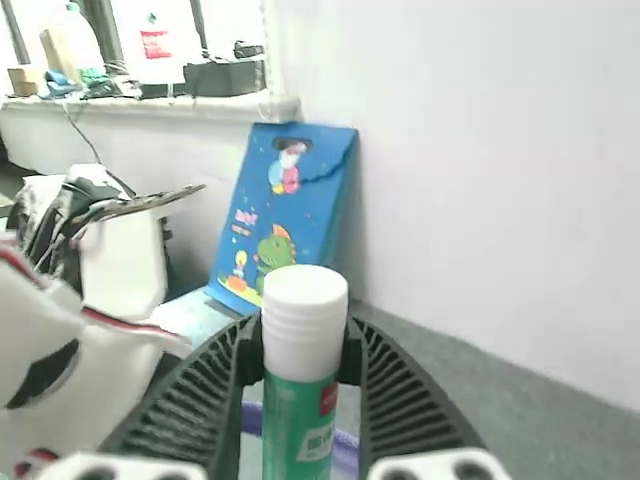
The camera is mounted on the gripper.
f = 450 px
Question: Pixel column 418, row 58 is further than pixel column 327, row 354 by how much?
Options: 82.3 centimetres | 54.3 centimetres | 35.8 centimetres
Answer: 35.8 centimetres

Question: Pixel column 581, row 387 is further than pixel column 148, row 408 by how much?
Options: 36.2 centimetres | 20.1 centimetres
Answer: 36.2 centimetres

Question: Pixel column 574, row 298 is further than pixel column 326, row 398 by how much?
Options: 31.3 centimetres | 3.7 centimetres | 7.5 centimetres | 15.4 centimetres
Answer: 31.3 centimetres

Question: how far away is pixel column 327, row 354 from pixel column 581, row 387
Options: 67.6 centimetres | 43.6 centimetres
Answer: 43.6 centimetres

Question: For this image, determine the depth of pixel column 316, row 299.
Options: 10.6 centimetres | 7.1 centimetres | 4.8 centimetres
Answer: 10.6 centimetres

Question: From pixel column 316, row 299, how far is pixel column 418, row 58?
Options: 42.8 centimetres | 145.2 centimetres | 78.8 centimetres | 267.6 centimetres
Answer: 42.8 centimetres

